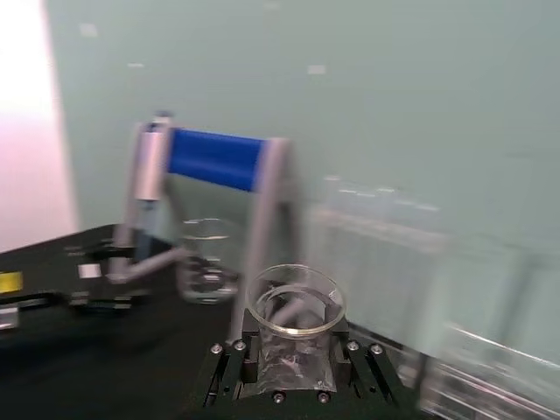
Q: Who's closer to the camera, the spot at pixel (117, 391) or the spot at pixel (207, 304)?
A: the spot at pixel (117, 391)
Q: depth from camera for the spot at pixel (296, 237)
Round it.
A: 50 centimetres
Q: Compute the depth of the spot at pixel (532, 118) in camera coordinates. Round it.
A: 33 centimetres
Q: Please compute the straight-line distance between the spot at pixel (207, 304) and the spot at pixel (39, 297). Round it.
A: 25 centimetres
